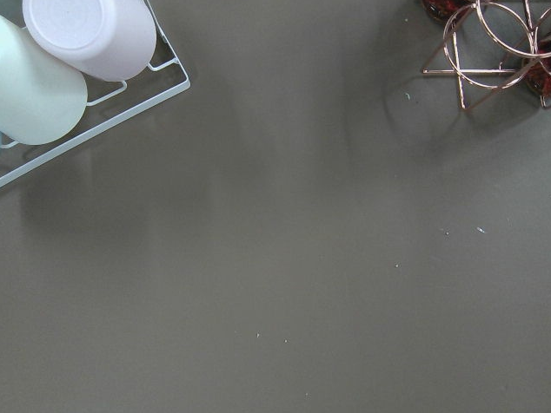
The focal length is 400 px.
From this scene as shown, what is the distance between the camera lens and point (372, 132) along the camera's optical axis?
16.29 inches

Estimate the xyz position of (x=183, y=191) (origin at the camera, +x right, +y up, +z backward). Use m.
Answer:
(-0.090, 0.015, -0.397)

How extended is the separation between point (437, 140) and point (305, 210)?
0.511 ft

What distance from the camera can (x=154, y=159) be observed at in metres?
0.40

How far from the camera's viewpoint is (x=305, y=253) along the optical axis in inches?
15.49

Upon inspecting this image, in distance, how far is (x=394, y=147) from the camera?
413 mm

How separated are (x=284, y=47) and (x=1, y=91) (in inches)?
10.39

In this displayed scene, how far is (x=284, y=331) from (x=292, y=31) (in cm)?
30.5

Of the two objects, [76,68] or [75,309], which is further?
[75,309]

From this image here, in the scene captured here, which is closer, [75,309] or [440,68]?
[75,309]

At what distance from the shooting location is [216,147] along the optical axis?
1.326ft

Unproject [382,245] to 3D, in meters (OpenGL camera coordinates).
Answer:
(0.106, -0.038, -0.398)

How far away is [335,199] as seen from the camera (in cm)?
40.2

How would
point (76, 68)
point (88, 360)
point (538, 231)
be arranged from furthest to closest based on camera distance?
point (538, 231), point (88, 360), point (76, 68)

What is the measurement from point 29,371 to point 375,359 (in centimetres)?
32.0

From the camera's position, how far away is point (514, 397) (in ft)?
1.26

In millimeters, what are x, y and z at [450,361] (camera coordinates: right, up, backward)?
(167, -148, -385)

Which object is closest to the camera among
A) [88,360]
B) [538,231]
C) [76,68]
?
[76,68]

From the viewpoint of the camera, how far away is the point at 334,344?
1.255 feet

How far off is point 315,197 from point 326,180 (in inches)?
0.79

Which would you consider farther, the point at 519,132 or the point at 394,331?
the point at 519,132

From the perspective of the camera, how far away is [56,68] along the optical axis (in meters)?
0.28

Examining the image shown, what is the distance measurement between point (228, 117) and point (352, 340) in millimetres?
250
